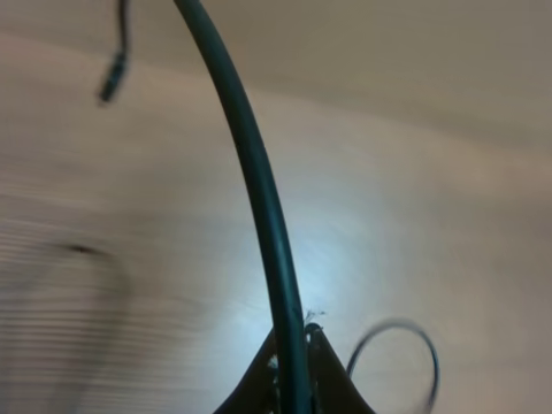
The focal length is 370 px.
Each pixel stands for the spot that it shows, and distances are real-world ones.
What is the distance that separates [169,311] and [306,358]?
317 millimetres

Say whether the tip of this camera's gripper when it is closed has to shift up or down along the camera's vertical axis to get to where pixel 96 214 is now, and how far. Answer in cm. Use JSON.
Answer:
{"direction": "up", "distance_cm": 2.7}

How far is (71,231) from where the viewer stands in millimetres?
356

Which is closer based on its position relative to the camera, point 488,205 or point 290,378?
point 290,378

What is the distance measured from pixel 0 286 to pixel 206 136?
0.23m

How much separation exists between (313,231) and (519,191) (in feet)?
0.93

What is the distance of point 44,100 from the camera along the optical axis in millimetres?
370

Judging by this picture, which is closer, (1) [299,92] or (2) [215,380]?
(2) [215,380]

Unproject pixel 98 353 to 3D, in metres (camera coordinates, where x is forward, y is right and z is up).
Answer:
(0.344, -0.158, -0.132)

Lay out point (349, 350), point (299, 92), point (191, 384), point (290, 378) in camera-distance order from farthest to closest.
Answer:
point (299, 92), point (349, 350), point (191, 384), point (290, 378)

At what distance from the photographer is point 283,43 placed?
0.40 meters

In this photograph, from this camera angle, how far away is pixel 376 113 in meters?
0.44

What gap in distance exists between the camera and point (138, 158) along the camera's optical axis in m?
0.38

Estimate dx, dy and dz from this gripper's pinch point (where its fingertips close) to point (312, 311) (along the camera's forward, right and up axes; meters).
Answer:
(0.290, 0.032, -0.074)

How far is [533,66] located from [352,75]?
0.765ft

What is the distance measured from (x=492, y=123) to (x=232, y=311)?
0.40m

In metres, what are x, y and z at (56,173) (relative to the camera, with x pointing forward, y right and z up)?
(0.361, -0.204, 0.032)

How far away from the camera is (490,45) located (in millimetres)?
428

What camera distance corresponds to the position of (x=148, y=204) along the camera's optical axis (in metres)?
0.37

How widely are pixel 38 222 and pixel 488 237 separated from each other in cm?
48.3

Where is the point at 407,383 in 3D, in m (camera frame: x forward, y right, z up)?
(0.392, 0.143, -0.191)

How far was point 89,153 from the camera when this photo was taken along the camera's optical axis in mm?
370

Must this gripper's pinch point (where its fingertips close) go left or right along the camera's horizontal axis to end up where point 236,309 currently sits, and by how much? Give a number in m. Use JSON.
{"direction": "left", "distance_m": 0.044}

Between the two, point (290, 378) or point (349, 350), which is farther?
point (349, 350)

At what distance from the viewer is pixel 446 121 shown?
1.485 feet

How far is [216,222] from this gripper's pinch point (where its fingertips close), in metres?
0.29

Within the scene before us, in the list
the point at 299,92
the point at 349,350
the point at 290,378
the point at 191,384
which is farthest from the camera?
the point at 299,92
